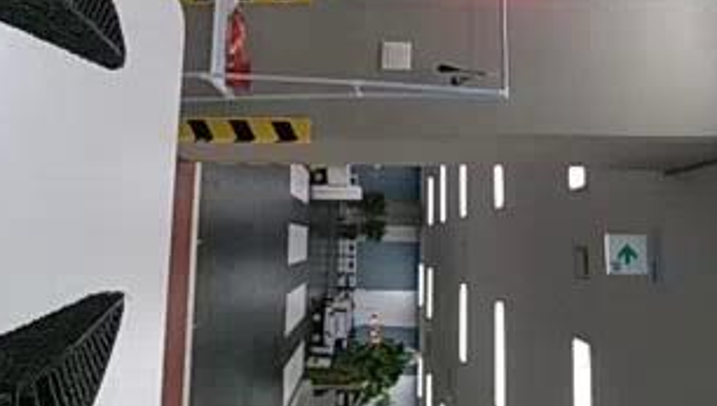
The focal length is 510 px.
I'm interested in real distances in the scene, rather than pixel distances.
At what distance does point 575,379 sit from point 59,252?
4.373m

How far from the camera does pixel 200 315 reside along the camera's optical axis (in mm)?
3238

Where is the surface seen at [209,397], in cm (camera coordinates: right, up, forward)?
(-102.9, -134.1, 348.2)

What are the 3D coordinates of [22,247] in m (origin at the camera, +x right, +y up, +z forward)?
(-0.252, -0.034, 0.361)

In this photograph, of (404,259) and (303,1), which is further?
(404,259)

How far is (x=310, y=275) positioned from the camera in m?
9.073

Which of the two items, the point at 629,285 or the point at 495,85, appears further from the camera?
the point at 629,285

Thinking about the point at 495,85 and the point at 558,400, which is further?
the point at 558,400

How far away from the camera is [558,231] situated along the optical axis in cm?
456.2

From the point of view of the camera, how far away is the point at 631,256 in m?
3.018

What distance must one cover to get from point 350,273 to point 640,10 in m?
8.852

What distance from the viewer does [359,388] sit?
28.648 feet

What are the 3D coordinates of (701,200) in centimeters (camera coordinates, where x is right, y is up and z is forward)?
(169.8, 1.5, 264.0)

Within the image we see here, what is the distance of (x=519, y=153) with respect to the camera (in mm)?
2557

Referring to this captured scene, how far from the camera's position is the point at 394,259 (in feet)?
34.917

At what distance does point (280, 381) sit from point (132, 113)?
630.7 centimetres

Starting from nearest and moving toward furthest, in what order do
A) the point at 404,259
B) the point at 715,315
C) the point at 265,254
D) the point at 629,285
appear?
the point at 715,315, the point at 629,285, the point at 265,254, the point at 404,259

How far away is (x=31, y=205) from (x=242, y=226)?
157.42 inches

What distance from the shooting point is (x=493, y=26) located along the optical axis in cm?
218.5

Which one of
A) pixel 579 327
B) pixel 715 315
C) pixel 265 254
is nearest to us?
pixel 715 315

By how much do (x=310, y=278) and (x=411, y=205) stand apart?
9.373 feet

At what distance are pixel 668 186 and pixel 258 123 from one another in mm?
2279

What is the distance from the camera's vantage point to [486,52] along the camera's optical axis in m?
2.174
